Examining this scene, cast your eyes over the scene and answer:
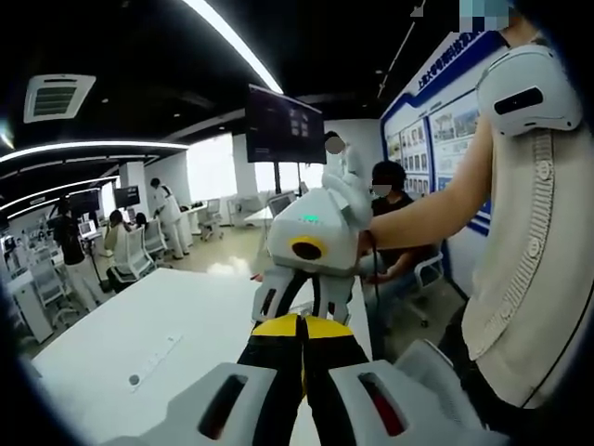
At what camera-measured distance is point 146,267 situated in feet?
6.173

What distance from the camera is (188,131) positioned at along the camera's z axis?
395.2cm

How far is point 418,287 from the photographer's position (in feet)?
3.456

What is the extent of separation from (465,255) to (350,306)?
67.93 inches

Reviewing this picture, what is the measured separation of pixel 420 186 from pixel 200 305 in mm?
2910

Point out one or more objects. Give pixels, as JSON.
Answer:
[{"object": "long white table", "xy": [139, 334]}, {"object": "seated person", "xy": [390, 200]}]

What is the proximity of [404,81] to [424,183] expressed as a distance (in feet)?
5.410

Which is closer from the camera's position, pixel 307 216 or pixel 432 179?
pixel 307 216

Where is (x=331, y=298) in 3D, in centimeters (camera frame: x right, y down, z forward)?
(2.8, 7.0, 17.2)

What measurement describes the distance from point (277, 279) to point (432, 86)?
2582 millimetres

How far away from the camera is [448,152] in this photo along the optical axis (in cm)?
155.1

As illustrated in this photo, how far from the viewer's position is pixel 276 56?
189.1 centimetres

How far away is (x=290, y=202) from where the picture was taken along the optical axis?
111.9 centimetres

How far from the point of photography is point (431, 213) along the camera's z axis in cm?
25.7

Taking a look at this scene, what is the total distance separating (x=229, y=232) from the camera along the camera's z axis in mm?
4776

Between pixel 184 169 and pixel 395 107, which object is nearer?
pixel 395 107

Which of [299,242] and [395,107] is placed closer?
[299,242]

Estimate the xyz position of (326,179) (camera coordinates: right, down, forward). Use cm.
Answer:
(2.2, -3.8, 17.1)
